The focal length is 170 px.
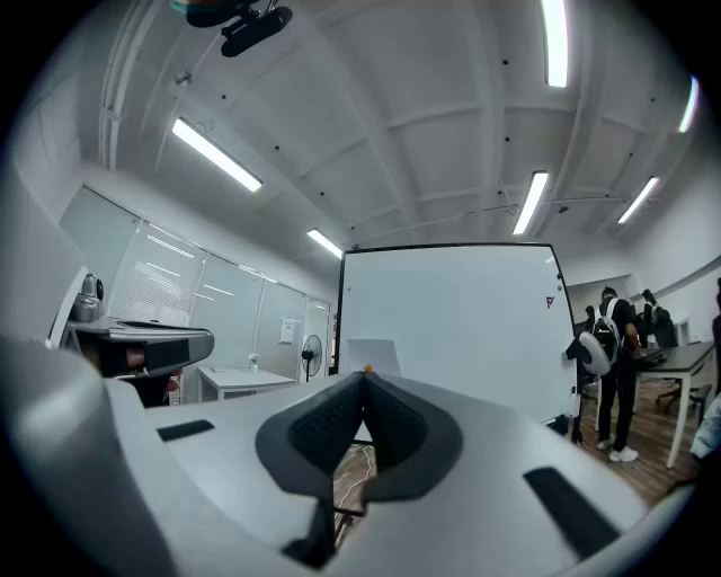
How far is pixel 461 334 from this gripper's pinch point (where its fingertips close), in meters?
0.702

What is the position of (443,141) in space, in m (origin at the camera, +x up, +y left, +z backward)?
(2.146, -1.176, -1.884)

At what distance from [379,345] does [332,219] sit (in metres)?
3.295

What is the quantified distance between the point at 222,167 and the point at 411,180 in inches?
109.42

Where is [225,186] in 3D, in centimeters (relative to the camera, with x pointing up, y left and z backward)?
(180.1, 241.1, -225.4)

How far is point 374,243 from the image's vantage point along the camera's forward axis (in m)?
4.280

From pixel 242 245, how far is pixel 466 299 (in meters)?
3.452

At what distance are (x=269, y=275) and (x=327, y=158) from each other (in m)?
2.408

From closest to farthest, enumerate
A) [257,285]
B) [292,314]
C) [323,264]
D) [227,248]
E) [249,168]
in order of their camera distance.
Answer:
[249,168]
[227,248]
[257,285]
[292,314]
[323,264]

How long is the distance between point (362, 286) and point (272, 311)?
9.726 ft

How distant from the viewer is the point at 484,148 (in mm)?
1771

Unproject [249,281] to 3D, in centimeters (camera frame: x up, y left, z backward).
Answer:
(13.3, 204.6, -275.3)

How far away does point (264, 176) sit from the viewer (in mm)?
2270

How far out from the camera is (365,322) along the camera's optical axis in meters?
0.756

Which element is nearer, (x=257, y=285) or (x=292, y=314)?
(x=257, y=285)

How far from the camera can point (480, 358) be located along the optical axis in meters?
0.596

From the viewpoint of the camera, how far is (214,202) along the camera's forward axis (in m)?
2.172

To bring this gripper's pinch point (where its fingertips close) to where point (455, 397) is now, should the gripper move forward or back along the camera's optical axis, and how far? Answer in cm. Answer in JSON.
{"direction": "back", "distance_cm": 3.9}

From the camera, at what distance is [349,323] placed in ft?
2.532

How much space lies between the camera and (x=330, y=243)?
2.850 m

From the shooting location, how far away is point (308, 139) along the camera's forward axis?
1924mm

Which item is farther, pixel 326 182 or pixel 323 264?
pixel 323 264

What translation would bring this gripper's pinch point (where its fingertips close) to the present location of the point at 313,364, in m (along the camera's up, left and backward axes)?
(-1.513, 0.997, -3.154)

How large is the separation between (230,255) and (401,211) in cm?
332.3

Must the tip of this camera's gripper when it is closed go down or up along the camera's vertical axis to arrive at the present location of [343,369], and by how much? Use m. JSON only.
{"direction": "down", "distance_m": 0.304}

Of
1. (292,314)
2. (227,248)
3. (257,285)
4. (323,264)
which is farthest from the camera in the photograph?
(323,264)

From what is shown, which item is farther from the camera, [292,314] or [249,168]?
[292,314]
